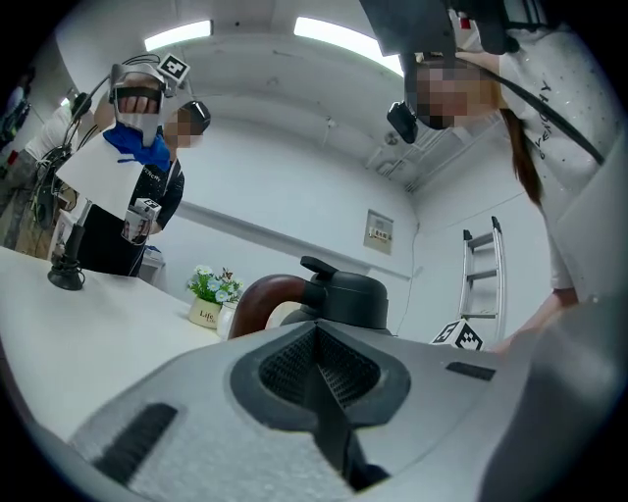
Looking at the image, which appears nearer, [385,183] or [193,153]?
[193,153]

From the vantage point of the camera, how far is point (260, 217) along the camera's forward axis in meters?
1.609

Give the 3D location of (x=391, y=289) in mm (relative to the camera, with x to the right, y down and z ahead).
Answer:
(1064, 552, 1879)

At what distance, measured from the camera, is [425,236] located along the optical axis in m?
1.933

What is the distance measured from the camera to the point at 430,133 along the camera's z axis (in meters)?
1.399

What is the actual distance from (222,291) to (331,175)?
2.081 metres

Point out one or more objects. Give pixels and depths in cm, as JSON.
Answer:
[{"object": "kettle", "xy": [341, 295], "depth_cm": 13.0}]

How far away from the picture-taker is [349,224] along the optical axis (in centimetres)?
189.1

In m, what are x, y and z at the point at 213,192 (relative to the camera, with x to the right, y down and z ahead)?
(-1.212, -0.693, 1.522)

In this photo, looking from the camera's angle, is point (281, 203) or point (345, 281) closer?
point (345, 281)

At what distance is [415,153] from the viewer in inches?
69.65

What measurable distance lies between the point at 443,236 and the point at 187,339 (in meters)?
2.476

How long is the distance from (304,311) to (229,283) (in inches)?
14.92

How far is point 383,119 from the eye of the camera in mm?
1526

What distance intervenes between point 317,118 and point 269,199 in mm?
1439

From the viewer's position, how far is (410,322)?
1634mm

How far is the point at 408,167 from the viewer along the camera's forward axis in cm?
204.2

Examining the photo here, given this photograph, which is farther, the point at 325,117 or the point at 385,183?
the point at 385,183
